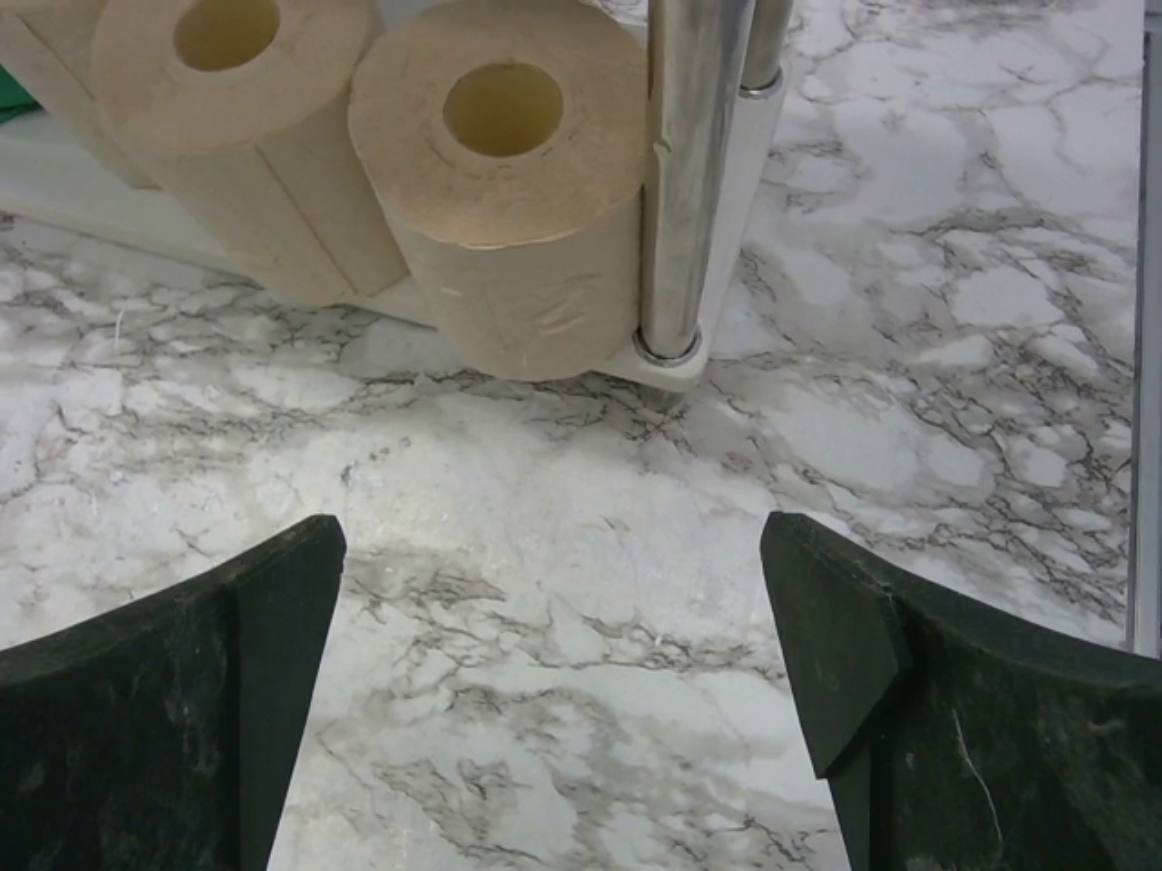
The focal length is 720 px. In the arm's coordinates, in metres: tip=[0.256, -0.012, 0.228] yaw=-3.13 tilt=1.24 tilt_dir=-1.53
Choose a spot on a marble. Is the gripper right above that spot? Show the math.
Marble: pixel (554, 690)
Going straight down, the gripper lands at: (597, 628)
Gap right in the picture ≈ -0.021 m
Gap up in the picture ≈ -0.029 m
Picture right, in the arm's axes = (cos(yaw), sin(yaw)) = (cos(-3.13), sin(-3.13)) = (-1.000, -0.012)
Picture up, in the arm's axes = (-sin(yaw), cos(yaw)) = (0.012, -1.000)
Move = gap right × picture right + gap up × picture up = -0.021 × (-1.000, -0.012) + (-0.029) × (0.012, -1.000) = (0.021, 0.029) m
Goal = tip + move = (0.256, -0.012) + (0.021, 0.029) = (0.277, 0.017) m
Distance to move = √(0.021² + 0.029²) = 0.036 m
Lined up (within 0.02 m)? 0.036 ≥ 0.02, so no
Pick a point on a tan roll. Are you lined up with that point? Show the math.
Tan roll: pixel (498, 109)
Going straight down, the gripper lands at: (597, 628)
Gap right in the picture ≈ -0.026 m
Gap up in the picture ≈ 0.168 m
Picture right, in the arm's axes = (cos(yaw), sin(yaw)) = (cos(-3.13), sin(-3.13)) = (-1.000, -0.012)
Picture up, in the arm's axes = (-sin(yaw), cos(yaw)) = (0.012, -1.000)
Move = gap right × picture right + gap up × picture up = -0.026 × (-1.000, -0.012) + 0.168 × (0.012, -1.000) = (0.028, -0.168) m
Goal = tip + move = (0.256, -0.012) + (0.028, -0.168) = (0.284, -0.180) m
Distance to move = √(0.028² + (-0.168)²) = 0.170 m
Lined up (within 0.02 m)? 0.170 ≥ 0.02, so no
